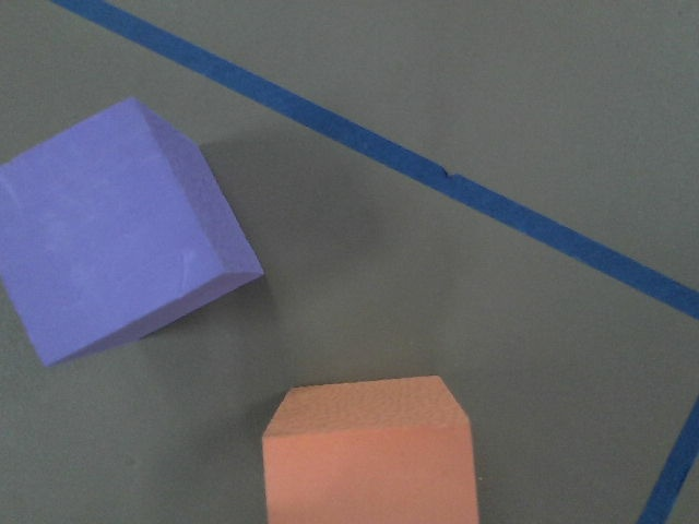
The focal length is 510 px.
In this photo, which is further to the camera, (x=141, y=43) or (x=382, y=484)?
(x=141, y=43)

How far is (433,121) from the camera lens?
0.672ft

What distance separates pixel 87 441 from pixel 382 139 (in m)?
0.17

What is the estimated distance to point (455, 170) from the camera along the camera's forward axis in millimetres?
204

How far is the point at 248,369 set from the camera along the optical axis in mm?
205

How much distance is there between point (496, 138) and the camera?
204 millimetres

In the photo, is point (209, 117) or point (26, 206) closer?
point (26, 206)

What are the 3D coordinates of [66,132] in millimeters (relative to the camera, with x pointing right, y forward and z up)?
(-83, 149, 39)

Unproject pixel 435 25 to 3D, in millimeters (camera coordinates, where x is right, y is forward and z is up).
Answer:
(35, 205, 97)

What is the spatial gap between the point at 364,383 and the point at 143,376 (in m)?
0.09

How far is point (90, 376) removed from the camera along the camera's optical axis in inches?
8.18

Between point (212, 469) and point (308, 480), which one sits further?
point (212, 469)

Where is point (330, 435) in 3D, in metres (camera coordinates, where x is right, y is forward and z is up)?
(-0.005, 0.143, -0.048)

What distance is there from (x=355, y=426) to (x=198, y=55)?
0.16 meters

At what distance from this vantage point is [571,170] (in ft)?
0.67

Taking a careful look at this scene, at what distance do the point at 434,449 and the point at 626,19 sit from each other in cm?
18.5

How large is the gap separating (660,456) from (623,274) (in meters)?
0.07

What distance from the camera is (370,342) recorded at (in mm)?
204

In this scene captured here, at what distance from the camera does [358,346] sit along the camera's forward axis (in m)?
0.20

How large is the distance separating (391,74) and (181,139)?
87mm

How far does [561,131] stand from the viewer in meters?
0.20
